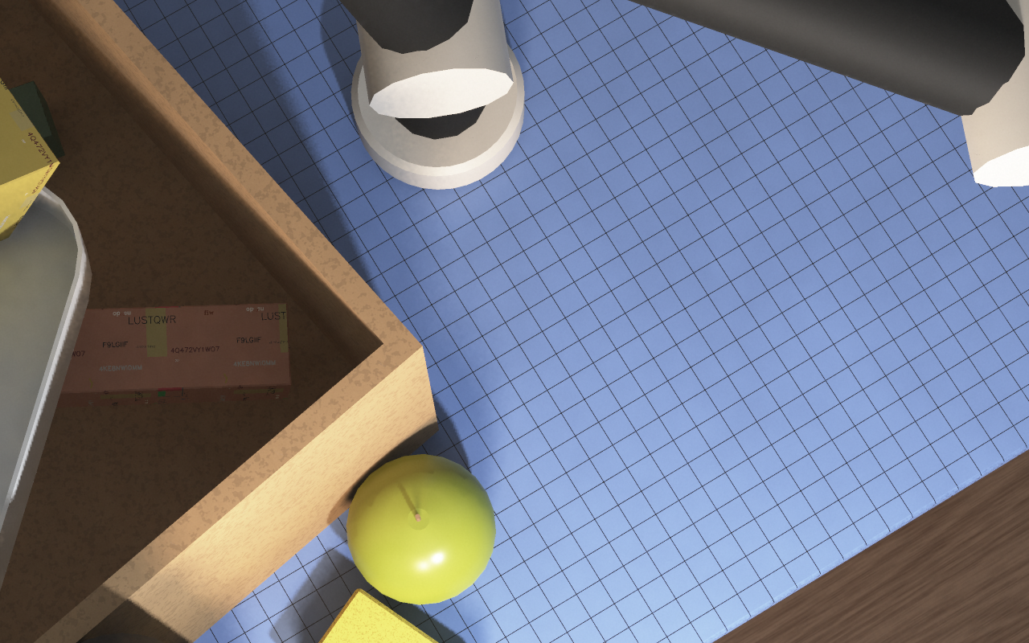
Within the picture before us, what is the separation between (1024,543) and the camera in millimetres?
2000

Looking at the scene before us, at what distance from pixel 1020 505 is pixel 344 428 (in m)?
0.97

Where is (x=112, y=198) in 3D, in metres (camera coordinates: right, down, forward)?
(-0.228, -0.070, 1.397)

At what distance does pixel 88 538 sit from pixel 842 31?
0.55 metres

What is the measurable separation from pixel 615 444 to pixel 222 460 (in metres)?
0.22

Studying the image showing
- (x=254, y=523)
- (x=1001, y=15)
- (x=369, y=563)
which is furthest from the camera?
(x=369, y=563)

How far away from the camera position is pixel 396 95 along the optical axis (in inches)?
49.06

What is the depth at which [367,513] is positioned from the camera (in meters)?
1.29

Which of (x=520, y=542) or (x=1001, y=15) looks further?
(x=520, y=542)

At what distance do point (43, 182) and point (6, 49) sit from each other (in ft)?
0.80

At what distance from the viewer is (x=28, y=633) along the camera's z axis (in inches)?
52.84

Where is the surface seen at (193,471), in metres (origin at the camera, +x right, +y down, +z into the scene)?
(-0.178, 0.083, 1.362)

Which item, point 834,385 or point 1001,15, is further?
point 834,385

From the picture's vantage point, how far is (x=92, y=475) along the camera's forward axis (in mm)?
1361

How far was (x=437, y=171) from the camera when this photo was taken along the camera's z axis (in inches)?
53.86

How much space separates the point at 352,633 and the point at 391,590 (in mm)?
37

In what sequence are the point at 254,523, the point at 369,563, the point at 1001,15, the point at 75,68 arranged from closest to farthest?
the point at 1001,15
the point at 254,523
the point at 369,563
the point at 75,68

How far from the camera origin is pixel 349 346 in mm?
1303

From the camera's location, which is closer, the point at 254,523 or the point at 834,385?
the point at 254,523

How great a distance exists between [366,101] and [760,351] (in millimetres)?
261

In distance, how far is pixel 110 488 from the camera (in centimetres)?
136.0

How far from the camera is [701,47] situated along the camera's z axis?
141.8 cm

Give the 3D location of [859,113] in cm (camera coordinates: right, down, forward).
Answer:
(19.8, -11.9, 140.9)
